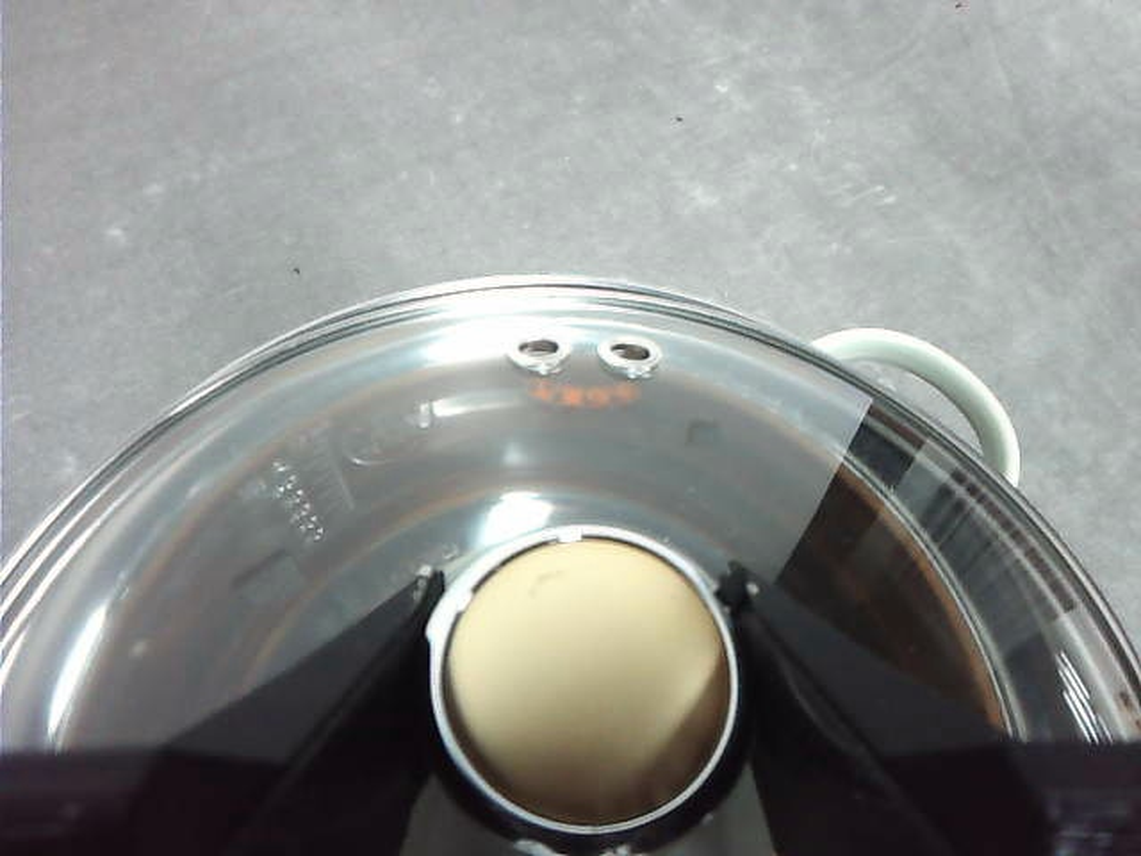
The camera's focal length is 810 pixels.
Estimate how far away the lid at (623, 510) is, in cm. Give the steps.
Real size ≈ 21.1 cm
Edges: (52, 516), (1027, 507)
Size in the image = sqrt((1027 - 52)^2 + (516 - 507)^2) = 975 px
Distance = focal length * real size / size in the image = 810 * 21.1 / 975 = 17.5 cm
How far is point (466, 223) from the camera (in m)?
0.415
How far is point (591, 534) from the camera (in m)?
0.118
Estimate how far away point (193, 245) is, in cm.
39.7
